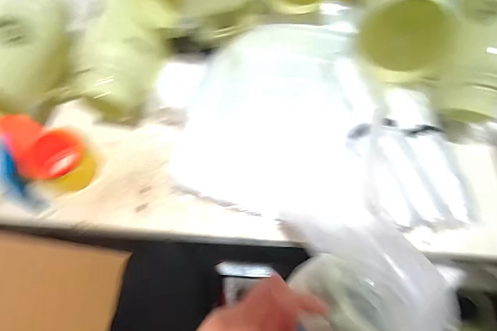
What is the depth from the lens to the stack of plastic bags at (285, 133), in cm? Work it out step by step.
Opposite edges: (187, 113), (373, 113)
Actual span parallel to the image plane ≈ 32.4 cm
Span in the image = 373 - 187 = 186 px
Focal length ≈ 300 px
Distance = focal length × actual span / span in the image = 300 × 32.4 / 186 = 52.3 cm
